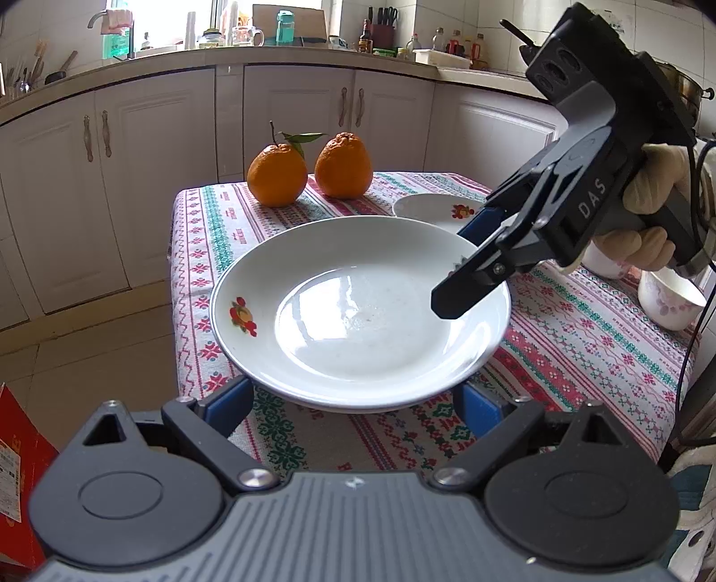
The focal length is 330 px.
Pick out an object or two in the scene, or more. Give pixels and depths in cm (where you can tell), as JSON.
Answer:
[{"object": "stacked plates", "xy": [358, 313], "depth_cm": 21.0}, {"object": "bowls", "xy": [671, 305]}, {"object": "oranges", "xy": [279, 176], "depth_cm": 37.9}]

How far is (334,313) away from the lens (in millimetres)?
209

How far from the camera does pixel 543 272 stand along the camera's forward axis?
1.109 feet

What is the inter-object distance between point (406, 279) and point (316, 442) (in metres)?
0.131

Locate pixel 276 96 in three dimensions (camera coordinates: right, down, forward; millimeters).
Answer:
(-243, -640, 881)

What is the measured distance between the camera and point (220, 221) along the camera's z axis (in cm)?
35.5

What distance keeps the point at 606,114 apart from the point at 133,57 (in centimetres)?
141.7

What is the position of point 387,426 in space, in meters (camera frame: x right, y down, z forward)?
(0.018, 0.067, 0.170)

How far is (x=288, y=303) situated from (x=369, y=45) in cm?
157.1

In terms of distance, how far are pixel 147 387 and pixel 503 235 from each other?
99.4cm

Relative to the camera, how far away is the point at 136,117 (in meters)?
0.689

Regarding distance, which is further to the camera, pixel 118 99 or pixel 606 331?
pixel 118 99

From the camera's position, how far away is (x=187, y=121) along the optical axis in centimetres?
78.6

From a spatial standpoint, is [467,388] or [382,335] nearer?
[467,388]

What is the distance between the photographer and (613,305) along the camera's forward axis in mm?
298

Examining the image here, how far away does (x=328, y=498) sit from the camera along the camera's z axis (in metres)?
0.053

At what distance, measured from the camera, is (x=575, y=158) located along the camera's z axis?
4.70 inches

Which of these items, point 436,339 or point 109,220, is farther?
point 109,220
